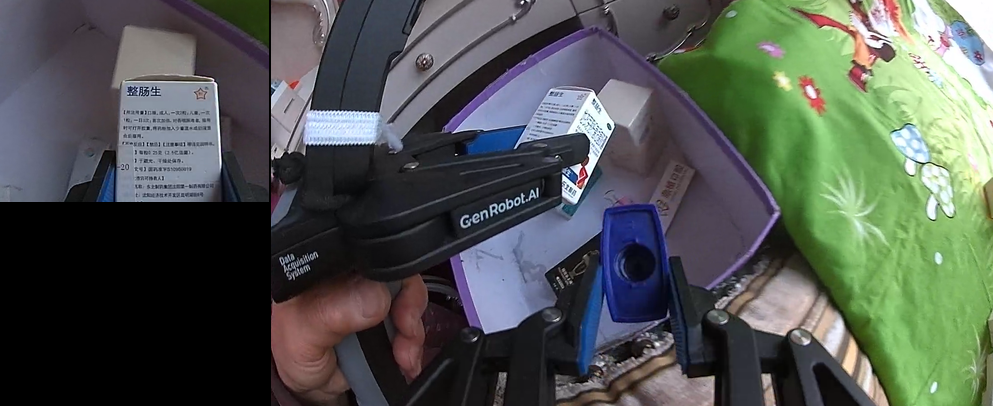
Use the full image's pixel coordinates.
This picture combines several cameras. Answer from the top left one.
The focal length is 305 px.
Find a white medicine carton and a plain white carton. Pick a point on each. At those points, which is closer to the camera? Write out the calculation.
White medicine carton: pixel (170, 163), depth ≈ 11.0 cm
Plain white carton: pixel (157, 54), depth ≈ 20.3 cm
Comparison: 11.0 < 20.3
Closer: white medicine carton
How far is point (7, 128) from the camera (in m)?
0.26
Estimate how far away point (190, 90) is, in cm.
12.3
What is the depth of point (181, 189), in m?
0.11
